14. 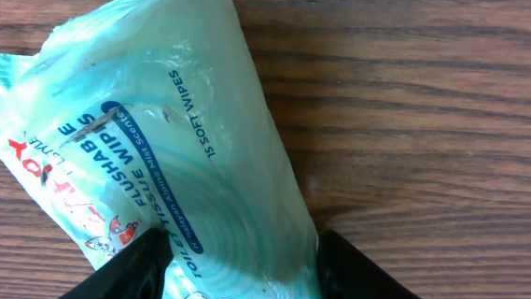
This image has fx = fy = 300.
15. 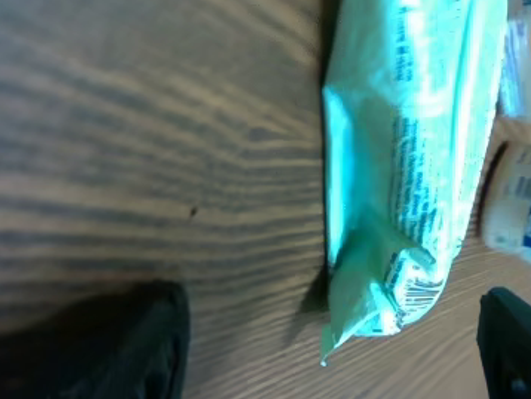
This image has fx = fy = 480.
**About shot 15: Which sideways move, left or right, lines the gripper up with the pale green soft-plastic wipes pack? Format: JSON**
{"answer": "right"}

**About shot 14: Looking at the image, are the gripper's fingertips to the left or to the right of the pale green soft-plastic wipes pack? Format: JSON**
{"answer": "right"}

